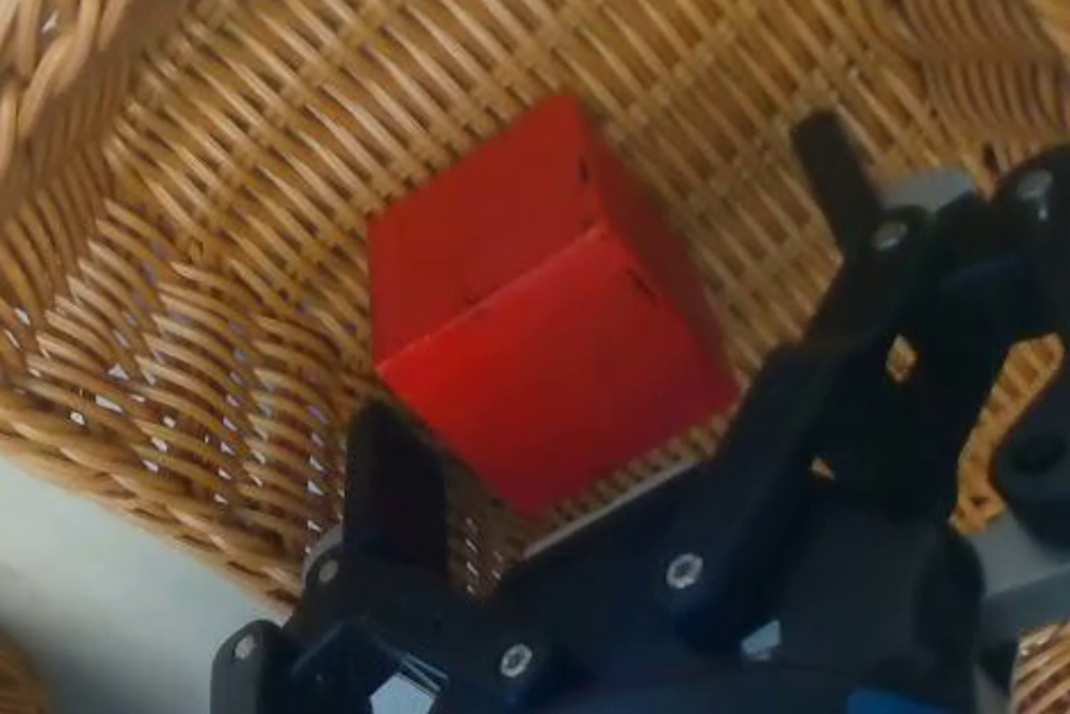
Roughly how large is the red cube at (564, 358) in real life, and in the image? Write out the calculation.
Real size ≈ 6.8 cm
Endpoints: (439, 177), (636, 462)
Apparent size = √((636 − 439)² + (462 − 177)²) = 346 px
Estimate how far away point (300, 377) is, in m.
0.30
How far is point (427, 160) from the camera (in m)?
0.28
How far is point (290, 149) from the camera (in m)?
0.28
